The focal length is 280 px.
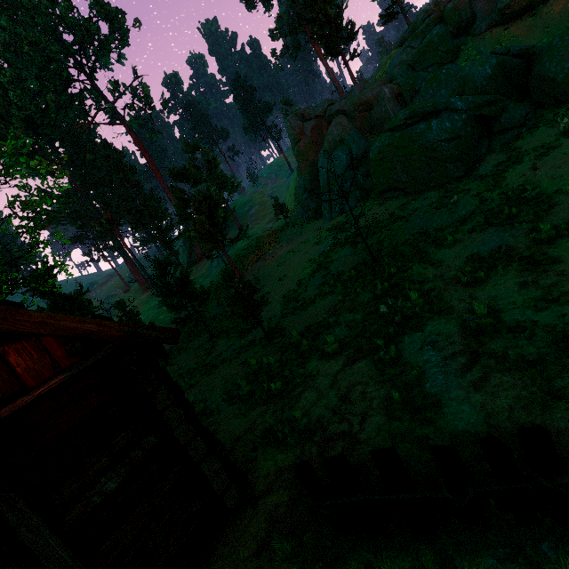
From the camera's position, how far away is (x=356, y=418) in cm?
575

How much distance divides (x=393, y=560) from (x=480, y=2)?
1456 inches

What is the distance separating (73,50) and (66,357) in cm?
6695

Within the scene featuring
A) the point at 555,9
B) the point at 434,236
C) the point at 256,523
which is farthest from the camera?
the point at 555,9

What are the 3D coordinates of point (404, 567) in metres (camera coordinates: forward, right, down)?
(3.25, 1.37, 3.24)

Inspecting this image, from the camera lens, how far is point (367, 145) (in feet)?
87.6

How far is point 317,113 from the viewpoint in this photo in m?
31.7

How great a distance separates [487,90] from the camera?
17.8m

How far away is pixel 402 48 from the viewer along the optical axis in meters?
28.3

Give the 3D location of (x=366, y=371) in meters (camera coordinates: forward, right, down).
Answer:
(7.00, 2.02, 2.13)

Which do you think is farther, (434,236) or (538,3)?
(538,3)

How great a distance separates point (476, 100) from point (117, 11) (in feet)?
172

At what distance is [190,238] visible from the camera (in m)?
26.5

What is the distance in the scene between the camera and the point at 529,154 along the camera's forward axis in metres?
13.7

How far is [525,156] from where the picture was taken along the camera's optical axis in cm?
1375

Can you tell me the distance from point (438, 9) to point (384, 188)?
18248 mm

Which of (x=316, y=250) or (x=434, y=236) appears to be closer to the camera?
(x=434, y=236)

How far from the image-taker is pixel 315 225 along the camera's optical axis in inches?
1129

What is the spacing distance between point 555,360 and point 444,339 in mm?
2075

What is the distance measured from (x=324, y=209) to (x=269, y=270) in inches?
326

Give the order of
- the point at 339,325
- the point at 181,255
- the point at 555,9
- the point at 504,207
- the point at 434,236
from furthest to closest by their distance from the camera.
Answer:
the point at 181,255 > the point at 555,9 > the point at 434,236 > the point at 504,207 > the point at 339,325

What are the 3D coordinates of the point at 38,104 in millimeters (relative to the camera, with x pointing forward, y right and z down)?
(41844, -36156, -26479)

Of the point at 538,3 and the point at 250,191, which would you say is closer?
the point at 538,3
